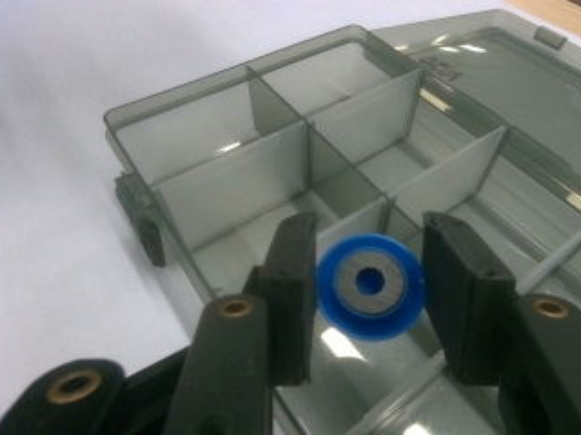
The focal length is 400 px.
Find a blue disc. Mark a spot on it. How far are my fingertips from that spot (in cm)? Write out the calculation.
Where the fingertips would meet: at (366, 240), depth ≈ 11.2 cm
Blue disc: at (369, 327), depth ≈ 8.8 cm
Forward = object depth - fingertip depth = 8.8 - 11.2 = -2.4 cm
Right of the fingertips ≈ -0.1 cm
Down from the fingertips ≈ 1.8 cm
Total distance = √(forward² + right² + down²) = √((-2.4)² + (-0.1)² + 1.8²) = 3.0 cm
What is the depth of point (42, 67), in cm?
23.6
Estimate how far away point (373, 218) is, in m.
0.134
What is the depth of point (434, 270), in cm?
8.4
